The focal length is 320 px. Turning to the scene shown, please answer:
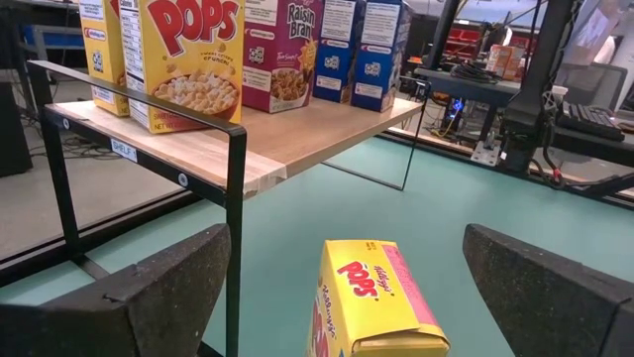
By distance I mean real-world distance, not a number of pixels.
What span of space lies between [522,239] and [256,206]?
0.383 metres

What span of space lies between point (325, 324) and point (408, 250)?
0.262 metres

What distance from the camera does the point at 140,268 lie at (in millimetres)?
72

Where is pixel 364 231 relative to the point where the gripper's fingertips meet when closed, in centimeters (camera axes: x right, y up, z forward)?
(4.8, -4.5, 31.4)

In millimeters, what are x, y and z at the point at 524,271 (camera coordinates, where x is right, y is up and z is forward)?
(51, -22, 79)

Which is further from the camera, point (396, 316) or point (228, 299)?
point (228, 299)

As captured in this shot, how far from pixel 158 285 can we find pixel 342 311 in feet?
0.294

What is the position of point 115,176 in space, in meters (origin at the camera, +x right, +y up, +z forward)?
(-1.484, 0.048, 2.311)

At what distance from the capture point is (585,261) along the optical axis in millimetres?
426

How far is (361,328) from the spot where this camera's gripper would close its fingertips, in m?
0.044

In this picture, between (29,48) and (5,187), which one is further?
(29,48)

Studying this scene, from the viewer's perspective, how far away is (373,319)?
132 millimetres

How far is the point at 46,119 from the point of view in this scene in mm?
254

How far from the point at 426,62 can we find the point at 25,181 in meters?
2.607

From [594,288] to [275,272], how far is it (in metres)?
0.297

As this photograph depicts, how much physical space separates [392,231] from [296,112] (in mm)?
210

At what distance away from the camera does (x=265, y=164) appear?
0.676 ft

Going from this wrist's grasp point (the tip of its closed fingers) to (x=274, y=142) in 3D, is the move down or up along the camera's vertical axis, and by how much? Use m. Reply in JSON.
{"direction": "up", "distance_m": 0.049}

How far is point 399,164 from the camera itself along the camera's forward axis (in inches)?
26.50

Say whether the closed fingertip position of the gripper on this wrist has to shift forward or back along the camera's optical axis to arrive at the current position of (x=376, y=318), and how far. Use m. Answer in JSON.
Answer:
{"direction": "forward", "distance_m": 0.023}

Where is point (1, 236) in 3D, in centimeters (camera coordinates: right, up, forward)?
(-162.9, -27.5, 162.8)

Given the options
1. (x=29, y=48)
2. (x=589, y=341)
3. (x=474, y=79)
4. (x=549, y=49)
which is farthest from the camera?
(x=29, y=48)

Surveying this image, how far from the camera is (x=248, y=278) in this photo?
1.053 feet

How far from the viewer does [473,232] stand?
4.00 inches

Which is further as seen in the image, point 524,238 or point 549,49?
point 549,49

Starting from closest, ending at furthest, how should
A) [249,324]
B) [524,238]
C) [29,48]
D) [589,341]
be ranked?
[589,341] < [249,324] < [524,238] < [29,48]

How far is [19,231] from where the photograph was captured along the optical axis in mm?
1680
